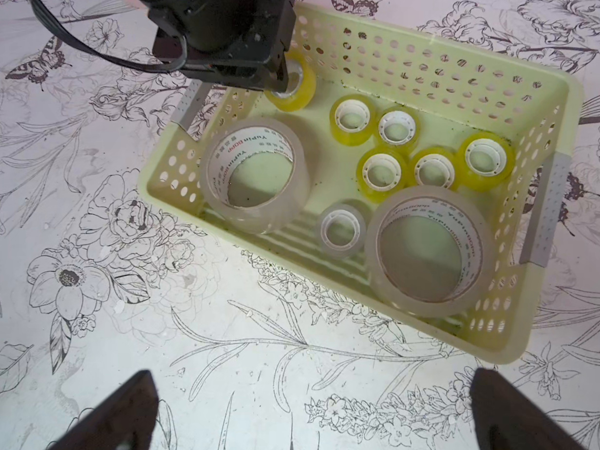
The approach-axis offset between the TCP and the small yellow roll at pixel (x=302, y=92) is 0.26m.
The approach-axis offset between the TCP and the small yellowish roll at pixel (x=484, y=155) is 0.24m.
To line the gripper up with the small yellowish roll at pixel (x=484, y=155), it needs to move 0.16m to the right.
Aligning the TCP with the small yellow roll at pixel (x=302, y=92) requires a shift to the left.
The TCP, moving up or down in the tool frame to center on the small yellow roll at pixel (x=302, y=92), needs to go 0.04m up.
